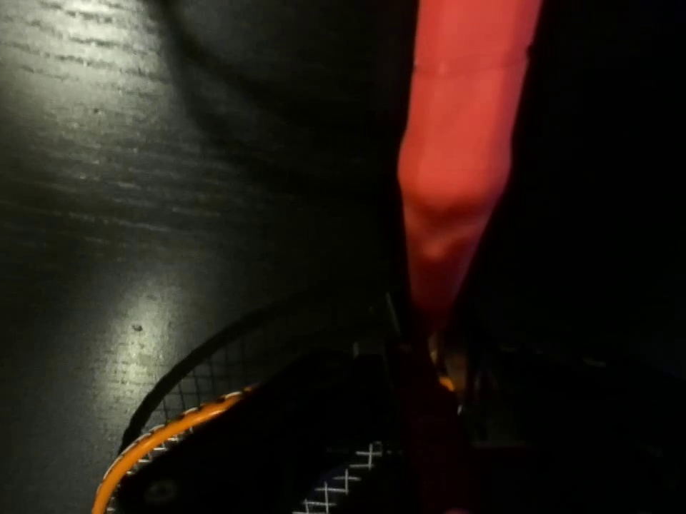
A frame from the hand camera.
<question>What's the camera's distance to the surface at [316, 75]?
[A] 26.1 inches
[B] 6.1 inches
[C] 12.6 inches</question>
<answer>[B]</answer>
<question>the surface at [157, 53] vs the surface at [123, 260], which is further away
[A] the surface at [123, 260]
[B] the surface at [157, 53]</question>
<answer>[A]</answer>
<question>Which object lies further away from the lens, the surface at [206, 379] or the surface at [249, 97]?
[A] the surface at [249, 97]
[B] the surface at [206, 379]</question>
<answer>[B]</answer>
<question>Give me the range from the camera to the surface at [176, 35].
[A] 5.9 inches
[B] 10.1 inches</question>
<answer>[A]</answer>
<question>What distance is the surface at [49, 372] from the camera at?
[A] 8.5 inches
[B] 3.1 inches
[C] 5.2 inches
[D] 1.9 inches</question>
<answer>[A]</answer>
